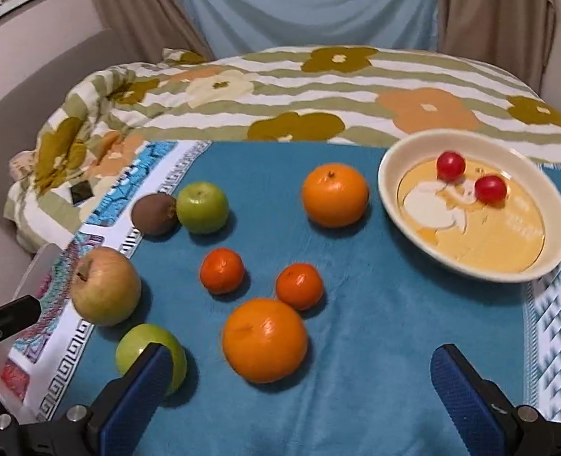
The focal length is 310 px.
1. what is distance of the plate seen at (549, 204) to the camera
Its depth is about 222 mm.
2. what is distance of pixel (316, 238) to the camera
Its depth is about 278 mm.
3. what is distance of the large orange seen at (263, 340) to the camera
Its depth is about 178 mm.
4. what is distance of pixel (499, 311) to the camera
Its depth is about 192 mm.
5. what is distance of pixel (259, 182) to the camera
Its depth is about 348 mm.
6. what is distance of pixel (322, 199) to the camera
Its depth is about 255 mm.
